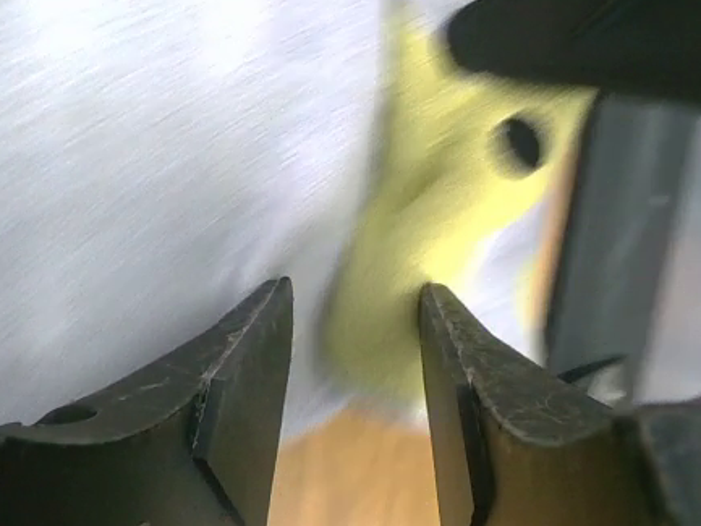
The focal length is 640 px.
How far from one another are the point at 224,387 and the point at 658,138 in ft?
0.976

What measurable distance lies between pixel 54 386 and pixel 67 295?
1.9 cm

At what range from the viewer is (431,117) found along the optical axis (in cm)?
15.9

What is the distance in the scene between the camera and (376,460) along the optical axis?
21.6 centimetres

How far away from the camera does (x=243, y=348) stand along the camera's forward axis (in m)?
0.104

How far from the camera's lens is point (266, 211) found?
0.150 metres

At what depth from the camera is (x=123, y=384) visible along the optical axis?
0.296 feet

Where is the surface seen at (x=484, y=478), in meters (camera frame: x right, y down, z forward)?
(0.014, 0.022, 0.066)

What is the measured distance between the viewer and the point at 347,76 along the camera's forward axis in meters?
0.153

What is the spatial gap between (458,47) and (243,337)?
0.094 m

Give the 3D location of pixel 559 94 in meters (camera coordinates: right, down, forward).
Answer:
(0.053, -0.043, 0.156)

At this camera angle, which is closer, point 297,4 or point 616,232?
point 297,4

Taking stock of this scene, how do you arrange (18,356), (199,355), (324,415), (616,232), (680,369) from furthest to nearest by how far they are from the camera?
1. (680,369)
2. (616,232)
3. (324,415)
4. (18,356)
5. (199,355)

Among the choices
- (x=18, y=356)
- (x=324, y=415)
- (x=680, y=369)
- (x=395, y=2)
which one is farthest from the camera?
(x=680, y=369)

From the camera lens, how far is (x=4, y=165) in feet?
0.372

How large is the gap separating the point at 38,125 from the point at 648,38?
0.405 ft

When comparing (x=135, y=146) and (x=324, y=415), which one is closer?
(x=135, y=146)

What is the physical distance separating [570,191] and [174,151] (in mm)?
185

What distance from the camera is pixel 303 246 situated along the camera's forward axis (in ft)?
0.526

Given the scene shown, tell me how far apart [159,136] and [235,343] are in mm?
52

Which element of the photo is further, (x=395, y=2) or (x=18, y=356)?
(x=395, y=2)

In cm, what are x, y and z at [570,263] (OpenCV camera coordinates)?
(9.9, 0.0, 28.0)

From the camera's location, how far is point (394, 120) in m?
0.162
